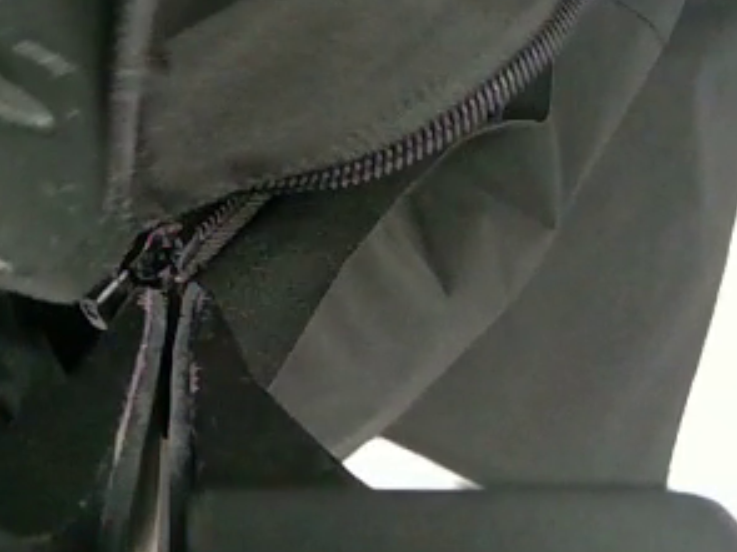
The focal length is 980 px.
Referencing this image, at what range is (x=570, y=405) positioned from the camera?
1.331 feet

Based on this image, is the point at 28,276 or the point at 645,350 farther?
the point at 645,350

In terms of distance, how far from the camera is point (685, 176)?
1.407ft

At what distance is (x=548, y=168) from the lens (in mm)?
336

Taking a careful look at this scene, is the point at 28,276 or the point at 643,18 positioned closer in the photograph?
the point at 28,276

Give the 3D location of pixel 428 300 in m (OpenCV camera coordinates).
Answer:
(0.018, 0.007, 0.317)

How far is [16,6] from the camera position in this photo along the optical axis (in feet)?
0.312

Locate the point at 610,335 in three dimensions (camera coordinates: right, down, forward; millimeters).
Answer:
(95, 23, 414)

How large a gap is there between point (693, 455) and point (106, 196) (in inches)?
15.88

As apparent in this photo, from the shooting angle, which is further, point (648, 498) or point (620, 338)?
point (620, 338)

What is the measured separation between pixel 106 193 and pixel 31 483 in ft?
0.198

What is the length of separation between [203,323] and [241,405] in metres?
0.030

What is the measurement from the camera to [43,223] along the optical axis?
124mm

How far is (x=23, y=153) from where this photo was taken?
0.112m

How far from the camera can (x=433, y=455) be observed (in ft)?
1.217

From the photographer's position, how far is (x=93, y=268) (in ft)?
0.456

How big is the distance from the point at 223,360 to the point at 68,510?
0.150 ft

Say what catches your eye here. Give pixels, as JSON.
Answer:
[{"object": "zipper slider", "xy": [148, 261]}, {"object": "zipper teeth", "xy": [518, 78]}]
